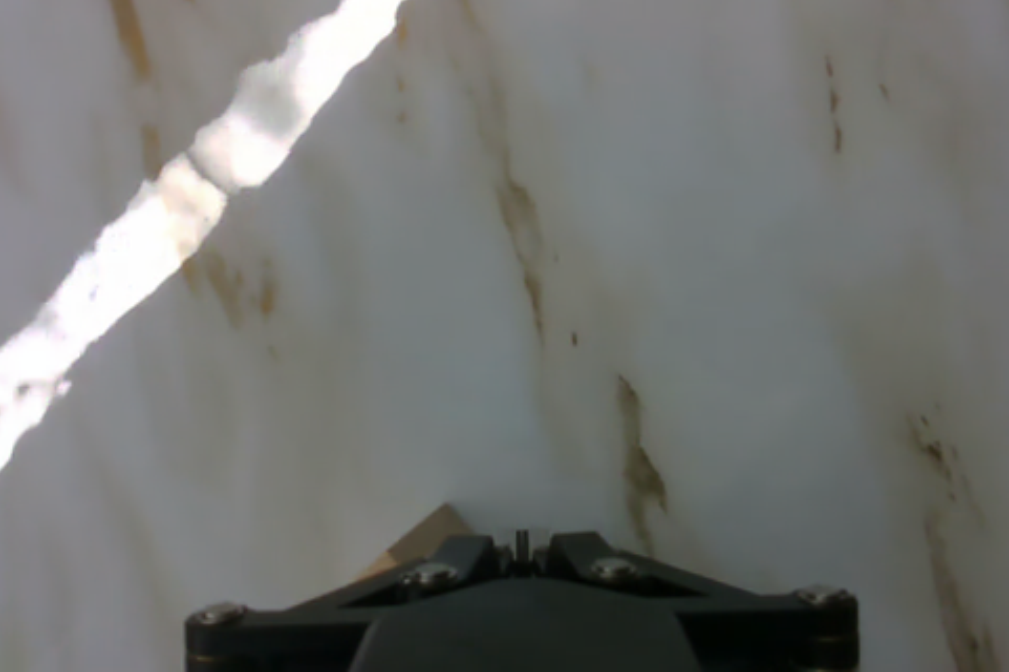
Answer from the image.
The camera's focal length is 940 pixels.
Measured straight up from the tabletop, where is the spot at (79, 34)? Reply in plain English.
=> Its height is 0.000 m.
